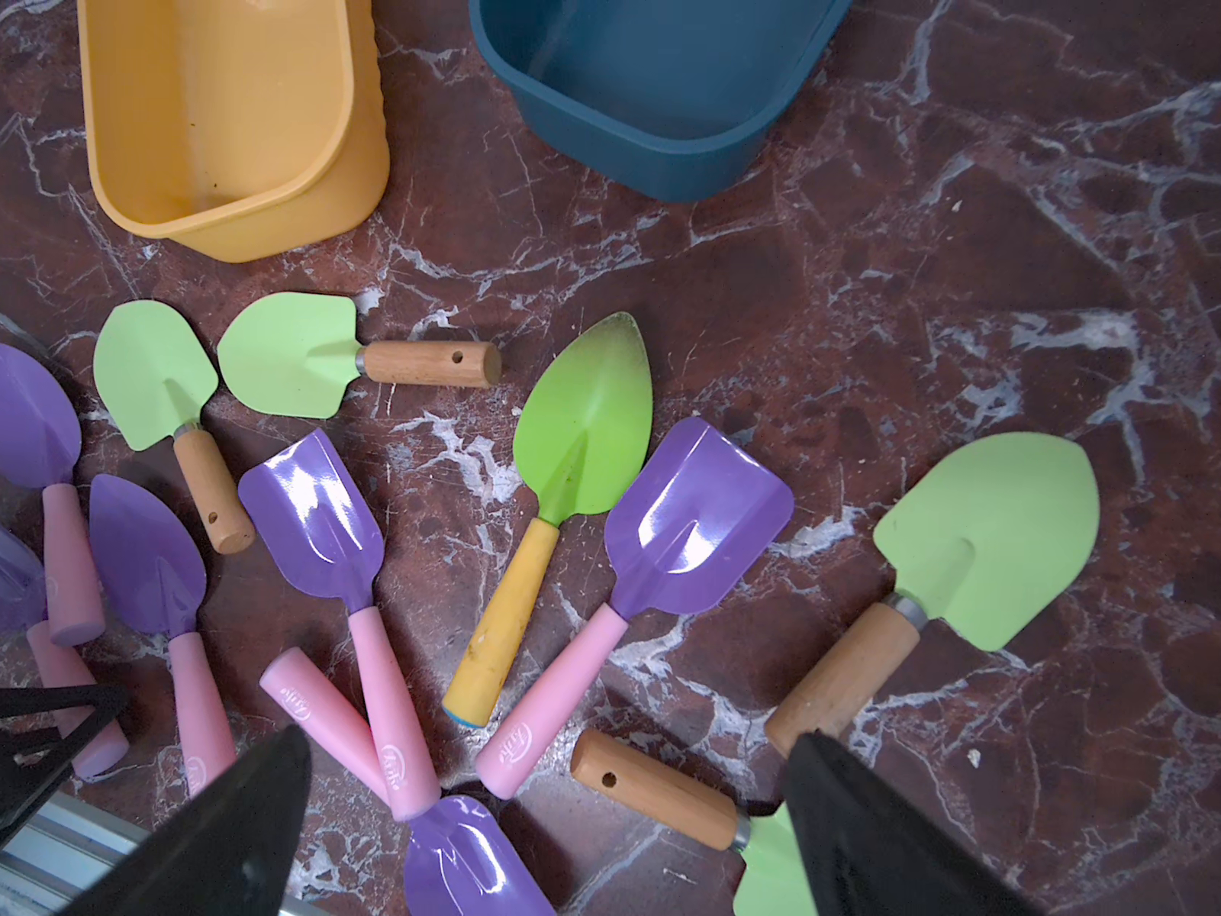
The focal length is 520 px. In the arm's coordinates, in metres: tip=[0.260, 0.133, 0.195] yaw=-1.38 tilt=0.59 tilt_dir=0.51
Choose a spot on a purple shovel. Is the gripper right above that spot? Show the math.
Purple shovel: at (700, 513)
Where the gripper would land: (618, 599)
Error right in the image: about 0.042 m
Error up in the image: about 0.043 m
Image right, in the arm's axes = (cos(yaw), sin(yaw)) = (cos(-1.38), sin(-1.38)) = (0.190, -0.982)
Image up, in the arm's axes = (-sin(yaw), cos(yaw)) = (0.982, 0.190)
Move = error right * image right + error up * image up = 0.042 * (0.190, -0.982) + 0.043 * (0.982, 0.190) = (0.050, -0.033) m
New position = tip + move = (0.260, 0.133) + (0.050, -0.033) = (0.310, 0.100) m
Distance to move = sqrt(0.050^2 + (-0.033)^2) = 0.060 m
Lined up (within 0.02 m)? 0.060 >= 0.02, so no
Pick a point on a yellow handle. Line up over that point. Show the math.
Yellow handle: at (471, 698)
Where the gripper would land: (618, 599)
Error right in the image: about -0.070 m
Error up in the image: about -0.042 m
Image right, in the arm's axes = (cos(yaw), sin(yaw)) = (cos(-1.38), sin(-1.38)) = (0.190, -0.982)
Image up, in the arm's axes = (-sin(yaw), cos(yaw)) = (0.982, 0.190)
Move = error right * image right + error up * image up = -0.070 * (0.190, -0.982) + (-0.042) * (0.982, 0.190) = (-0.055, 0.061) m
New position = tip + move = (0.260, 0.133) + (-0.055, 0.061) = (0.205, 0.194) m
Distance to move = sqrt((-0.055)^2 + 0.061^2) = 0.082 m
Lined up already (within 0.02 m)? 0.082 >= 0.02, so no
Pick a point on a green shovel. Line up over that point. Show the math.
Green shovel: at (984, 539)
Where the gripper would land: (618, 599)
Error right in the image: about 0.174 m
Error up in the image: about 0.032 m
Image right, in the arm's axes = (cos(yaw), sin(yaw)) = (cos(-1.38), sin(-1.38)) = (0.190, -0.982)
Image up, in the arm's axes = (-sin(yaw), cos(yaw)) = (0.982, 0.190)
Move = error right * image right + error up * image up = 0.174 * (0.190, -0.982) + 0.032 * (0.982, 0.190) = (0.064, -0.165) m
New position = tip + move = (0.260, 0.133) + (0.064, -0.165) = (0.324, -0.032) m
Distance to move = sqrt(0.064^2 + (-0.165)^2) = 0.177 m
Lined up already (within 0.02 m)? 0.177 >= 0.02, so no
